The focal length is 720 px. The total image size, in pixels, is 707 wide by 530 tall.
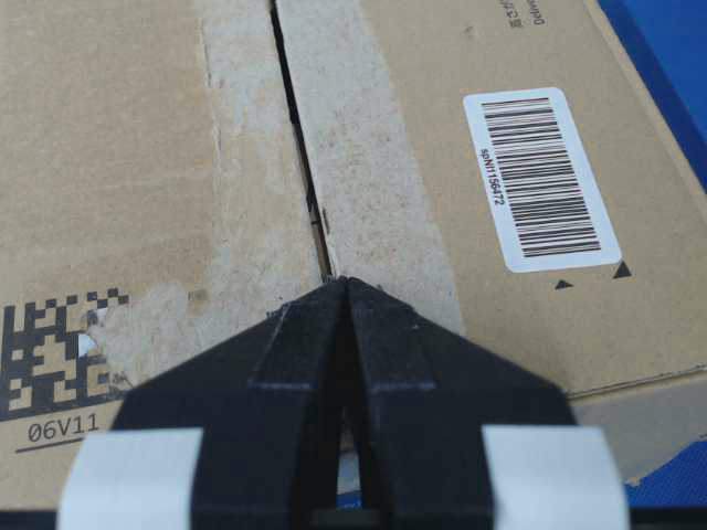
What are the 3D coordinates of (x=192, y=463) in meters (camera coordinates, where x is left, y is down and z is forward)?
(0.017, 0.021, 0.080)

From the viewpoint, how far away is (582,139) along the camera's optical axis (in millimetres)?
193

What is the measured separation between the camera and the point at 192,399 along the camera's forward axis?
0.095m

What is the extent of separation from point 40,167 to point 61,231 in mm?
24

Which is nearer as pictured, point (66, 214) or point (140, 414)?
point (140, 414)

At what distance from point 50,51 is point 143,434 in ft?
0.571

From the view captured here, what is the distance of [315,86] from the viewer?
205mm

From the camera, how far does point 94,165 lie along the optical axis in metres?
0.195

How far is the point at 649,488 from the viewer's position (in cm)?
25.4

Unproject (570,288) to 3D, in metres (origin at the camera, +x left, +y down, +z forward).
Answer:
(-0.053, 0.003, 0.170)

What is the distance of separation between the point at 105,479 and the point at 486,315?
107mm

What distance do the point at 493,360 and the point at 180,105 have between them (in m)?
0.136

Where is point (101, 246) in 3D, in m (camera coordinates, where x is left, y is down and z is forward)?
(0.063, -0.007, 0.181)

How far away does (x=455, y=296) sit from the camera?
0.169 meters

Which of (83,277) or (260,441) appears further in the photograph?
(83,277)

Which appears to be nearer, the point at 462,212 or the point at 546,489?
the point at 546,489

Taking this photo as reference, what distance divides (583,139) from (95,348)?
136 millimetres

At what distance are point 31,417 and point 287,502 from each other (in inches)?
4.28

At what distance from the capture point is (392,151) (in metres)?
0.192

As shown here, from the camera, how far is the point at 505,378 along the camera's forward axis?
0.098 m

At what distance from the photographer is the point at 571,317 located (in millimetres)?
166
